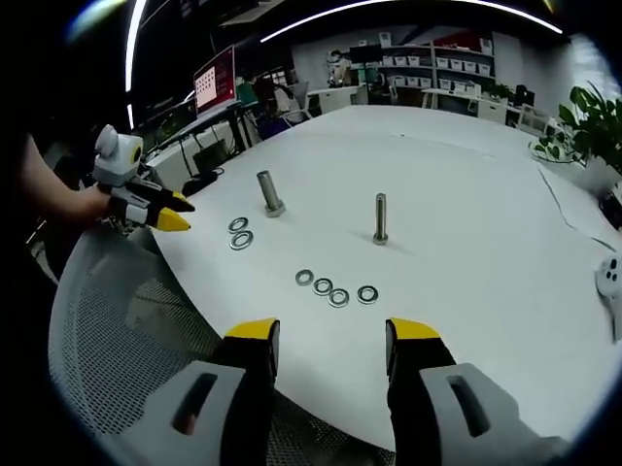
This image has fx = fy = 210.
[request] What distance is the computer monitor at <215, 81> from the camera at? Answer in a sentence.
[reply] That's 58.6cm.
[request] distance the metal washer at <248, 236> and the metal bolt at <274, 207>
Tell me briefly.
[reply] Somewhere around 5.9cm.
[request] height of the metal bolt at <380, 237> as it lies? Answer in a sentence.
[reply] It's 6.0cm tall.
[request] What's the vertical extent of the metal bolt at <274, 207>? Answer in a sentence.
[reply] I'd say 6.6cm.
